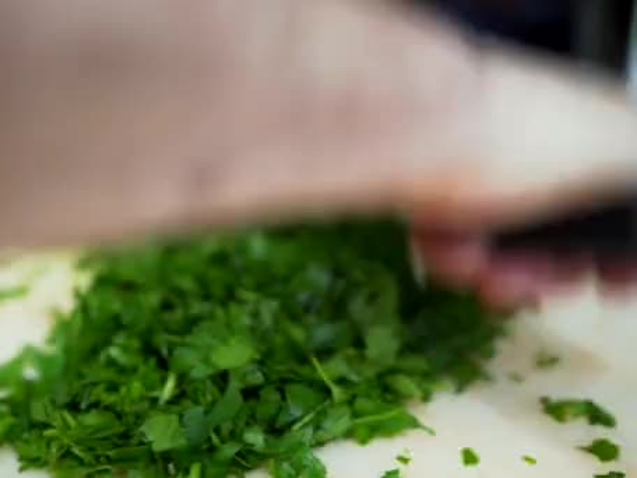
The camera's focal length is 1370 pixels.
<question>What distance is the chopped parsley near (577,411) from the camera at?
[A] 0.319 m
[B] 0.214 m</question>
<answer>A</answer>
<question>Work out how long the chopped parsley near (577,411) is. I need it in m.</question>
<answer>0.018 m</answer>
